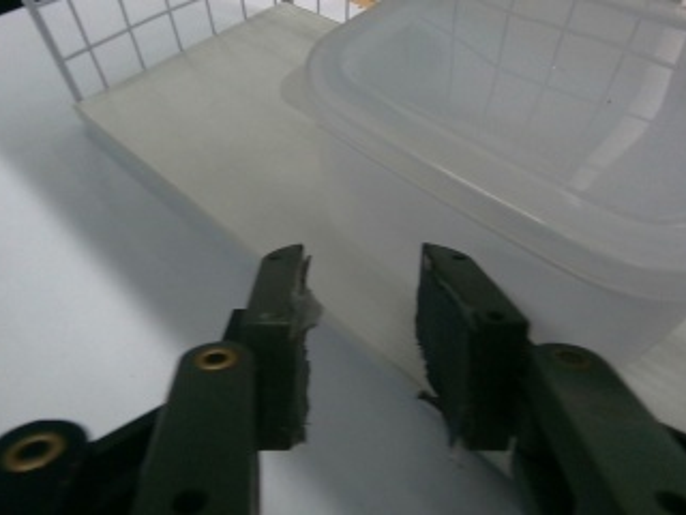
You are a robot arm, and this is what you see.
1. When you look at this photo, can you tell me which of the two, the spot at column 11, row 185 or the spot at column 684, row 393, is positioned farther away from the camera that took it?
spot at column 11, row 185
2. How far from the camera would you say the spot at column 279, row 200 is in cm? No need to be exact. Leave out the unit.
19
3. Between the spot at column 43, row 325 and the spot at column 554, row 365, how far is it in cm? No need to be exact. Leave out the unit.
18
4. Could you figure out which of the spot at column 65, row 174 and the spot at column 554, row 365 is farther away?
spot at column 65, row 174
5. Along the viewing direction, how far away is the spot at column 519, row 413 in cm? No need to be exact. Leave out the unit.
7
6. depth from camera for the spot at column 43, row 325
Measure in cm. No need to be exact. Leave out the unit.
17
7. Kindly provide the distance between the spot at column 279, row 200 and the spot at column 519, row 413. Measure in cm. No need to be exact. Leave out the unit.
14
